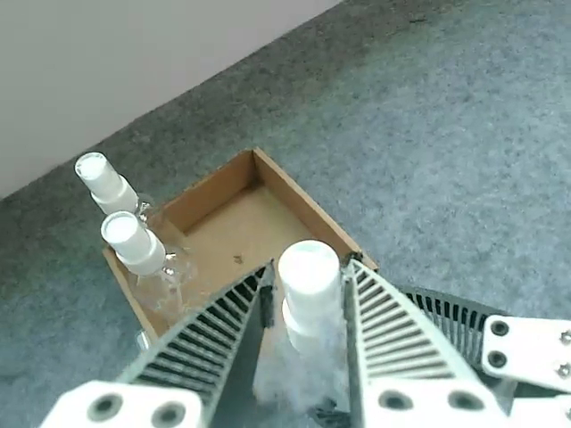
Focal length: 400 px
How far away from the viewer does the box floor seen at (238, 233) sit? Roughly is fine. 35 cm
what depth is the spot at (447, 330) at
Roughly is fine. 15 cm
Please tell me the depth of the spot at (484, 242) as seen from the camera. Roughly is fine. 32 cm
Which is nearer to the camera, would you say: the spot at (141, 311) or the spot at (171, 86)? The spot at (141, 311)
Work out how far the spot at (448, 132) is from the camera's viewpoint. Roughly is fine. 38 cm
